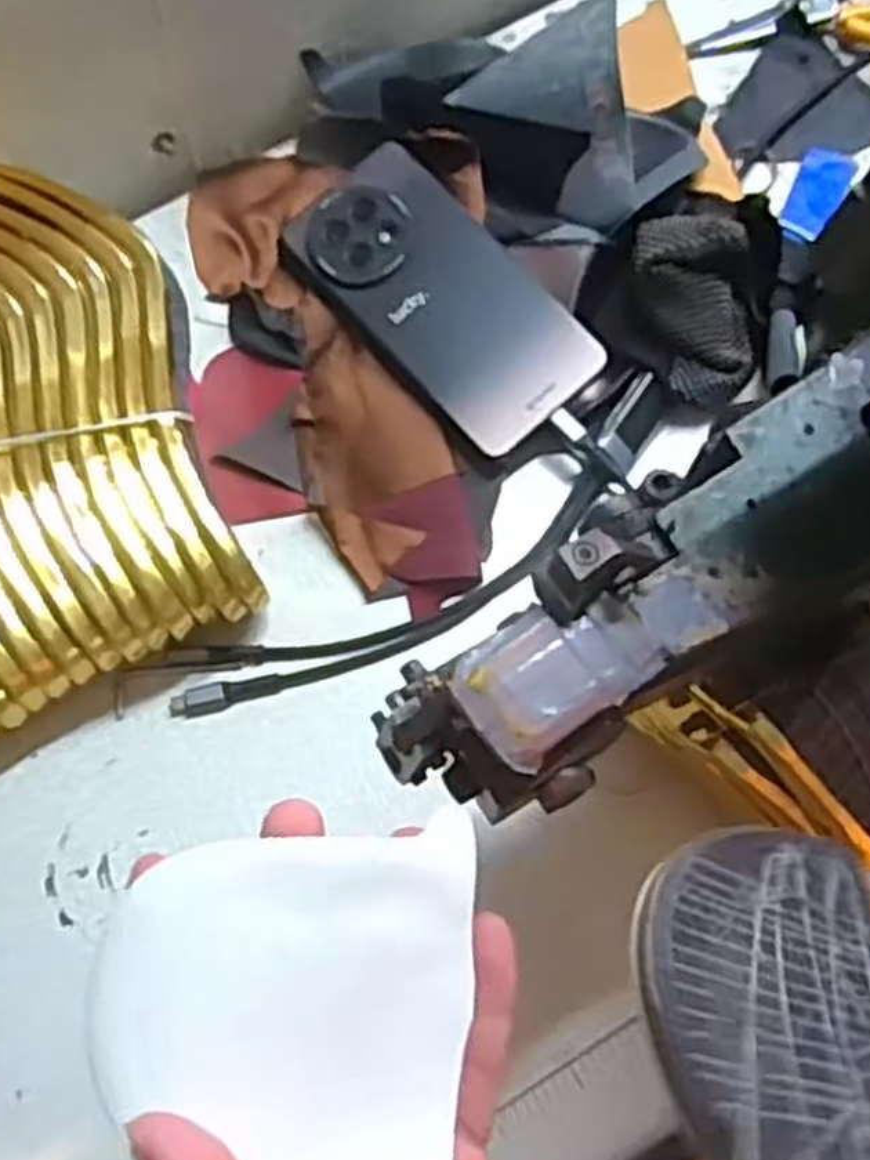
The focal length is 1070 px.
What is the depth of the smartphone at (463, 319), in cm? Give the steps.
Opposite edges: (328, 190), (553, 417)
Real size across the line of sight ~ 15.5 cm
Apparent size = sqrt((553 - 328)**2 + (417 - 190)**2) = 320 px
Depth = focal length * real size / apparent size = 1070 * 15.5 / 320 = 51.8 cm
